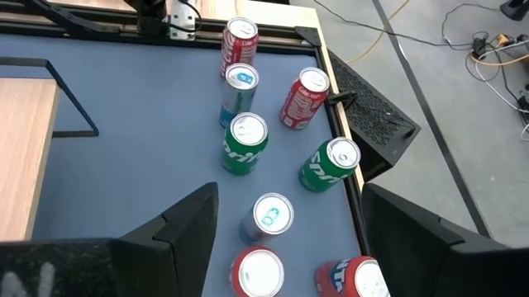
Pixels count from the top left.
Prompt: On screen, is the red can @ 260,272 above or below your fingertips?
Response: In the photo, the red can @ 260,272 is below the fingertips.

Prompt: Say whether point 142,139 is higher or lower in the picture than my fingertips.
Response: Point 142,139 is higher in the picture.

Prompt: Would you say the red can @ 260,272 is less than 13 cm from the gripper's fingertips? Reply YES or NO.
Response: NO

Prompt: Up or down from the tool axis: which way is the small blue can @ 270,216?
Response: You'd move down.

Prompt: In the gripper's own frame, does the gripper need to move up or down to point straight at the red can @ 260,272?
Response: It's down in the gripper's frame.

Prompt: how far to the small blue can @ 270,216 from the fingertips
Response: That's about 225 mm.

